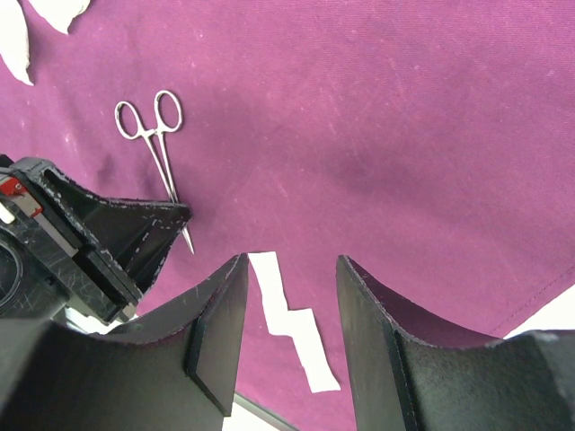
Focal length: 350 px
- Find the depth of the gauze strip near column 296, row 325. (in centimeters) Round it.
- 27 centimeters, roughly.
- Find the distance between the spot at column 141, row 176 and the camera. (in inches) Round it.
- The camera is 11 inches from the spot at column 141, row 176.
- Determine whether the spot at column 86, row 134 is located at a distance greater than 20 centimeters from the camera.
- yep
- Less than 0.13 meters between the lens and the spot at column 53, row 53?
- nope
